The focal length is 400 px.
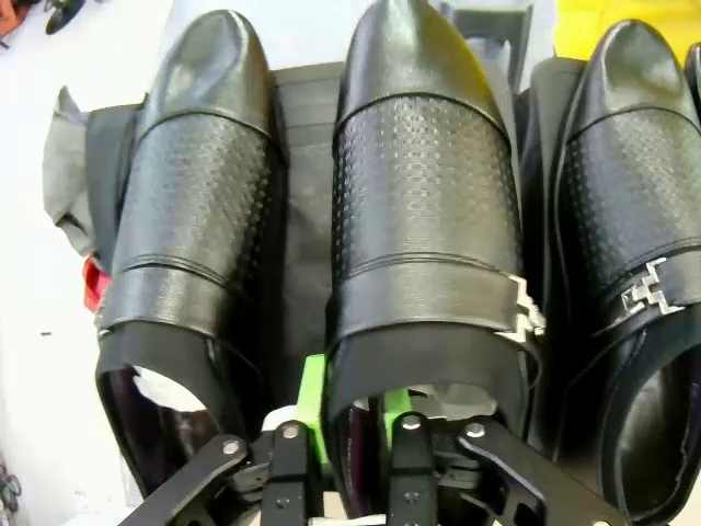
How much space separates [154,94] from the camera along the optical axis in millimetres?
175

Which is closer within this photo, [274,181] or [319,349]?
[274,181]

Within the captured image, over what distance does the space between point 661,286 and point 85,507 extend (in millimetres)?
1985

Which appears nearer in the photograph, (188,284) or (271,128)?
(188,284)

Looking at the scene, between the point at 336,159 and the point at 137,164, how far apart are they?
9.6 cm

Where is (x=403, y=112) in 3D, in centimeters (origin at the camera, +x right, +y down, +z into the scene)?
(1.9, -6.1, 14.5)

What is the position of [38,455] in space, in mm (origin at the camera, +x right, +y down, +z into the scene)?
(-1466, 862, 1277)

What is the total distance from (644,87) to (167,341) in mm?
247

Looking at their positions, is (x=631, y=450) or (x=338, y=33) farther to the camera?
(x=338, y=33)

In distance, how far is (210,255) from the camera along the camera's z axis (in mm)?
151

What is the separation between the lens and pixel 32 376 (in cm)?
132.4

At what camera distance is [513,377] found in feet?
0.370

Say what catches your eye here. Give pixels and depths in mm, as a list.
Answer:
- stand (308, 219): 210 mm

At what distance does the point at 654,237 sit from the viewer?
13.0 centimetres

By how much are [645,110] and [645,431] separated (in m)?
0.164

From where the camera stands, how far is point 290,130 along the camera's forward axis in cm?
20.4

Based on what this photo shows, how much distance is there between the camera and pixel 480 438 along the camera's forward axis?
0.090 meters

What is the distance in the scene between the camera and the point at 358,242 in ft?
0.443
